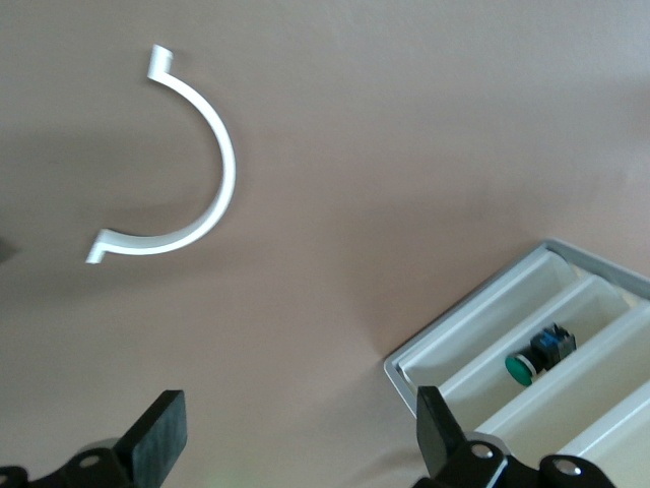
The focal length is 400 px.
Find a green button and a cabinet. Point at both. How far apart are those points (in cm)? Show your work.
Green button: pixel (535, 355), depth ≈ 45.2 cm
Cabinet: pixel (554, 401), depth ≈ 38.4 cm
Difference across the image ≈ 3.2 cm
Depth difference = 45.2 − 38.4 = 6.8 cm
Distance = √(difference across the image² + depth difference²) = √(3.2² + 6.8²) = 7.5 cm
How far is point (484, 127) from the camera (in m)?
0.43
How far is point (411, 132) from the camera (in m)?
0.41
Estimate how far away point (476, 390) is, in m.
0.46
